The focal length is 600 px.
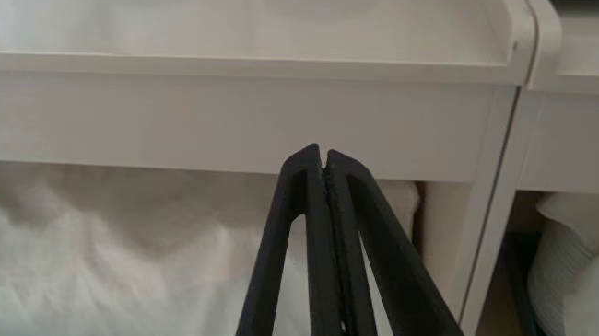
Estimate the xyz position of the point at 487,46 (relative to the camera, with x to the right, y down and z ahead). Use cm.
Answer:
(13.4, -8.7, 44.1)

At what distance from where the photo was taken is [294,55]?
1.431ft

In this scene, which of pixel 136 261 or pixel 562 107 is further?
pixel 136 261

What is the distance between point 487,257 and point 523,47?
20.5 centimetres

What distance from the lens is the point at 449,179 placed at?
1.609ft

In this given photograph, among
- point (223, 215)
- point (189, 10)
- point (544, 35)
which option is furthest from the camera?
point (223, 215)

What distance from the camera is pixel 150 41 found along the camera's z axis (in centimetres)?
45.8

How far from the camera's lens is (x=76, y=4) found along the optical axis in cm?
52.5

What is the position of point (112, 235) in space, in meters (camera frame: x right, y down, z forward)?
(-0.230, 0.082, 0.723)

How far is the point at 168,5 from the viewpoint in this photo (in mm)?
521

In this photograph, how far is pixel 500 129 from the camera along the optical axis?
455mm

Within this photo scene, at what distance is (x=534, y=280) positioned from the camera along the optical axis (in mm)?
857

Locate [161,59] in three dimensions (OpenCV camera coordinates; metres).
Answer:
(-0.102, -0.080, 0.440)

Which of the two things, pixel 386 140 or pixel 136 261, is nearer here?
pixel 386 140

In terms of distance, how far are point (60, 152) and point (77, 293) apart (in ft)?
1.036

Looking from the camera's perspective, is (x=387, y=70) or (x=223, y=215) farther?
(x=223, y=215)

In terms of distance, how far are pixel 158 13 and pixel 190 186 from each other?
1.022 feet

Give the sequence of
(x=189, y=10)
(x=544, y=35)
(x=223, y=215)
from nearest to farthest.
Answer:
(x=544, y=35), (x=189, y=10), (x=223, y=215)

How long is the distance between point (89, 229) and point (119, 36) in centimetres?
33.7

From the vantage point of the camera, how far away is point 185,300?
72.8 cm

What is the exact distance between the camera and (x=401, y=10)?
499mm

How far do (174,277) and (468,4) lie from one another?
1.477ft

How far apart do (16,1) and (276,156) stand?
0.921 ft
